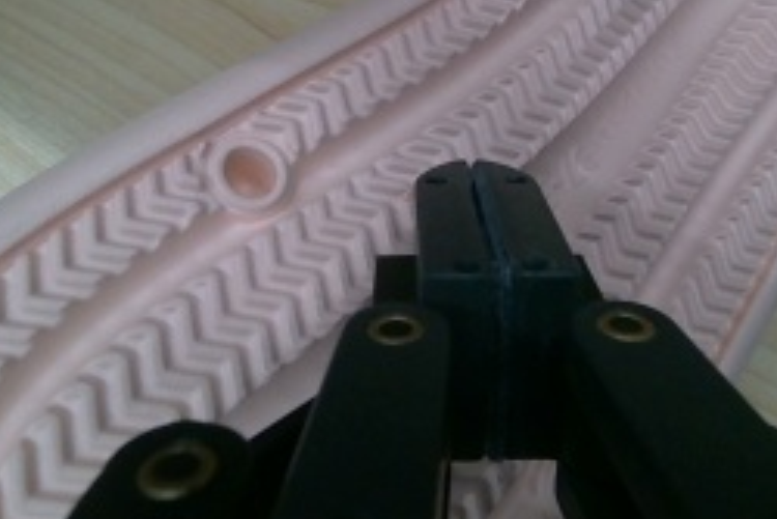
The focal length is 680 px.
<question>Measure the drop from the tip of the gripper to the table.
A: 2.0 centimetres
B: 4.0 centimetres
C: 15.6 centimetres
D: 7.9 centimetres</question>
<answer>D: 7.9 centimetres</answer>
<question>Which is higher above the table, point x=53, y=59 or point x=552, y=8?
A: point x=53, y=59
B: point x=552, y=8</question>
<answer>B: point x=552, y=8</answer>
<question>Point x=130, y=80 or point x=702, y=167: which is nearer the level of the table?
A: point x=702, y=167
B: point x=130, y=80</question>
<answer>B: point x=130, y=80</answer>
